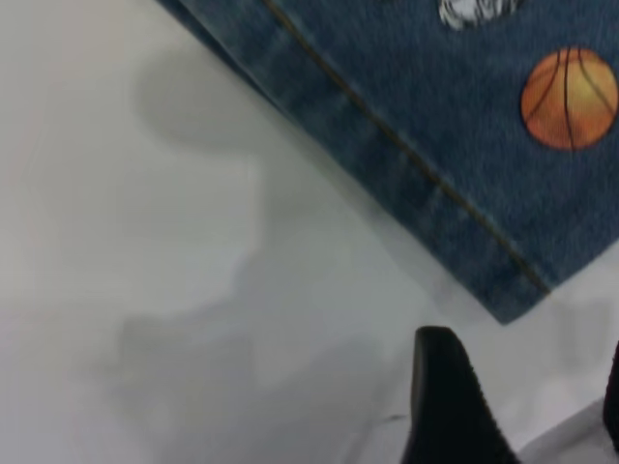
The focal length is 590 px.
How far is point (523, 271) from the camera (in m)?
0.170
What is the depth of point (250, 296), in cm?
17.6
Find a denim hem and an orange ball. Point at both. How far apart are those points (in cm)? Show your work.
Denim hem: pixel (274, 55), depth ~ 15.4 cm
Orange ball: pixel (568, 103), depth ~ 16.7 cm
Difference across the image ~ 8.2 cm
Depth difference = 16.7 - 15.4 = 1.3 cm
Total distance = sqrt(difference across the image**2 + depth difference**2) = sqrt(8.2**2 + 1.3**2) = 8.3 cm
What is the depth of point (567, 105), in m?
0.167
